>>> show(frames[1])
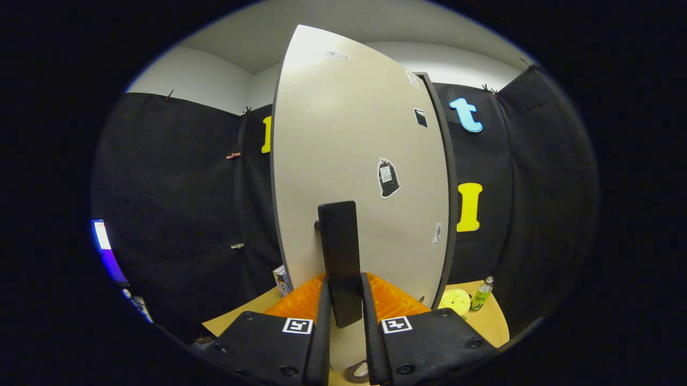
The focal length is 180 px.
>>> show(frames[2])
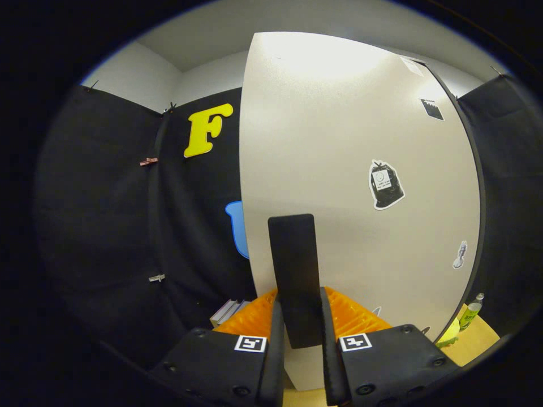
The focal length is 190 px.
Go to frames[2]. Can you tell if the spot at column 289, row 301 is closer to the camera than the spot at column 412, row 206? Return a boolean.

true

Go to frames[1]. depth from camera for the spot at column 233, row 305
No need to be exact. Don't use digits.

thirty-one inches

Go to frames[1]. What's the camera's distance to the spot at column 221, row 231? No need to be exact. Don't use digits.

thirty-five inches

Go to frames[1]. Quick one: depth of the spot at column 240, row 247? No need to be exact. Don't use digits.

thirty-nine inches

